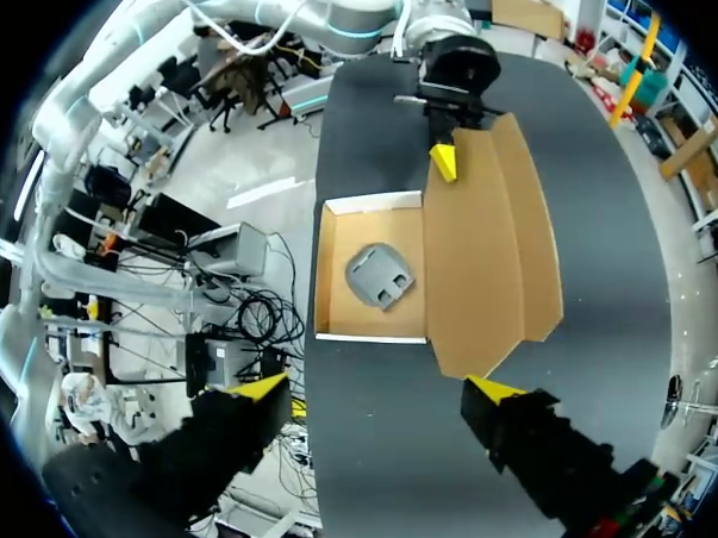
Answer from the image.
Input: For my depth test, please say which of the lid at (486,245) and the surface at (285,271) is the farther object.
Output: surface at (285,271)
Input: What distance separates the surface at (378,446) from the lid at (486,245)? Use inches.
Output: 12.1
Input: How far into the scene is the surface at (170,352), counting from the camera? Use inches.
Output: 56.6
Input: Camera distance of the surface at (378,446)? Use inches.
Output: 11.6
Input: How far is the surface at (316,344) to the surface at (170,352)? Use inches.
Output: 72.2
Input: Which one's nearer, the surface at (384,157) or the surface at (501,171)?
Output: surface at (501,171)
